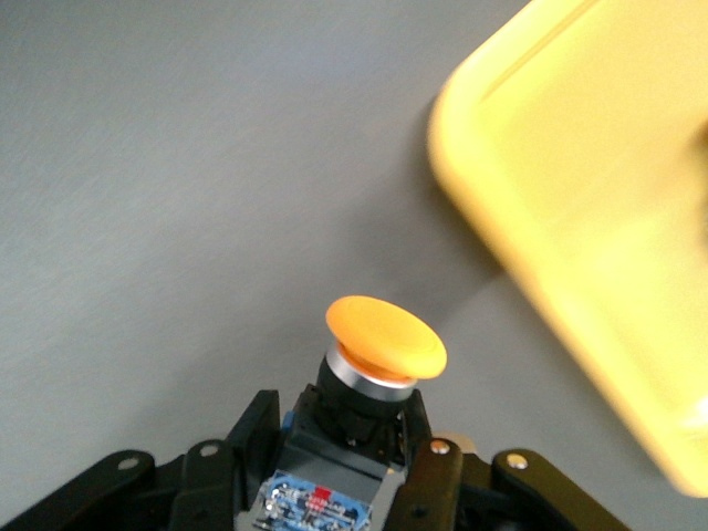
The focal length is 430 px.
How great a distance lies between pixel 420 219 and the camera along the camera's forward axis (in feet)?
0.722

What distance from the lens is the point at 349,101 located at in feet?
0.639

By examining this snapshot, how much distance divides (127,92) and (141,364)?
0.136 meters

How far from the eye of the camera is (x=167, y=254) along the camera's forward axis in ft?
0.686

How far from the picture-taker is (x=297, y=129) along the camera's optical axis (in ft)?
0.645

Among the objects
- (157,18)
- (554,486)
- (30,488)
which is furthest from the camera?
(30,488)

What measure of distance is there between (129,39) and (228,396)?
0.595 ft

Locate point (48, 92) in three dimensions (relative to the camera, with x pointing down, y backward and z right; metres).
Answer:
(-0.074, -0.179, -0.130)

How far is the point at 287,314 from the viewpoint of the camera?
0.751 feet

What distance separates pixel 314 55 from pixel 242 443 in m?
0.158

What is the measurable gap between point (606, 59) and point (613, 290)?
0.405ft

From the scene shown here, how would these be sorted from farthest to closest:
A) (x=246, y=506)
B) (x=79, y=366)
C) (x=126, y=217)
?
(x=79, y=366)
(x=126, y=217)
(x=246, y=506)

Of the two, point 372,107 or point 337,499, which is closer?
point 337,499

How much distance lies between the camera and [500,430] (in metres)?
0.278

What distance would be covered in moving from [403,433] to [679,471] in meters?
0.261

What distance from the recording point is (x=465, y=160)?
18.2cm

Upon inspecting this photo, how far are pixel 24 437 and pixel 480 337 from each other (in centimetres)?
26.1

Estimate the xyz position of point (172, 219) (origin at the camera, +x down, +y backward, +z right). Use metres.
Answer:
(-0.023, -0.203, -0.088)

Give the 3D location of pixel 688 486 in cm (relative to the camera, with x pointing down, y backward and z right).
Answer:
(15.2, -29.6, 23.1)

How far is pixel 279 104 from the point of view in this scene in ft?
0.629

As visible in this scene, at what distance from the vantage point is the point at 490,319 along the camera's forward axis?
24.7 centimetres

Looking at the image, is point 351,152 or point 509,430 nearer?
point 351,152
